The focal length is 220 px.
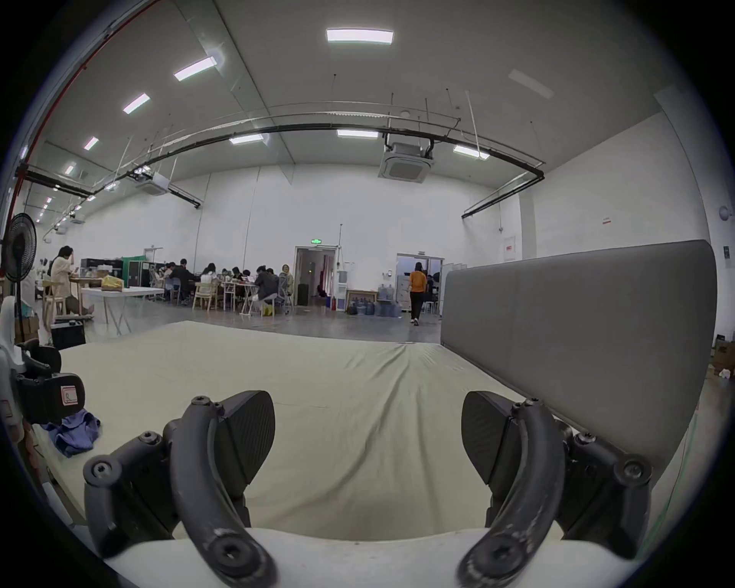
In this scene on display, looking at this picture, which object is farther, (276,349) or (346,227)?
(346,227)

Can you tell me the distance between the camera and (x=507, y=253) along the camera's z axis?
7.023 meters

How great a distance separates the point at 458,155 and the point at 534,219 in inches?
142.26

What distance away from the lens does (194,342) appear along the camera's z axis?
3.010 ft

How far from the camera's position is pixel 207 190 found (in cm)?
661.7

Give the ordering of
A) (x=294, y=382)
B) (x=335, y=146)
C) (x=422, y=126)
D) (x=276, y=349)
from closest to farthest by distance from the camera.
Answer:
1. (x=294, y=382)
2. (x=276, y=349)
3. (x=422, y=126)
4. (x=335, y=146)

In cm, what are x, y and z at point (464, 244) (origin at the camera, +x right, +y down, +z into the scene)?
(360.0, -183.8, 739.3)

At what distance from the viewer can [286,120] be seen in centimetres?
438.7

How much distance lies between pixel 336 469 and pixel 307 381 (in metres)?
0.433

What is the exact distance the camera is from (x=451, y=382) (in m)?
0.785

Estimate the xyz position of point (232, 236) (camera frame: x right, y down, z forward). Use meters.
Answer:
(-4.949, -2.114, 6.797)

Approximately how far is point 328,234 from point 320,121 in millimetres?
3664

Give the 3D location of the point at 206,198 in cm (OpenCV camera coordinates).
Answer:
(-647.5, -386.6, 662.7)

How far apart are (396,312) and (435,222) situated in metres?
3.621

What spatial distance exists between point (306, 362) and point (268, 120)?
20.988 feet

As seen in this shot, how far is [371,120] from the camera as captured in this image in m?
4.462

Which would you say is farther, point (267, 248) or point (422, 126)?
point (267, 248)

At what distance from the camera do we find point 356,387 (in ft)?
2.361

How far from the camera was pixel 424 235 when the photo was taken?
7304mm

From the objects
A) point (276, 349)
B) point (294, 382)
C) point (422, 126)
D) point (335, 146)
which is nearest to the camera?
point (294, 382)

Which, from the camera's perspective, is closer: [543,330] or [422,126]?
[543,330]

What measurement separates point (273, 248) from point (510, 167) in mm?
8710

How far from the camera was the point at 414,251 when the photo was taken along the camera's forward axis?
7.293 meters
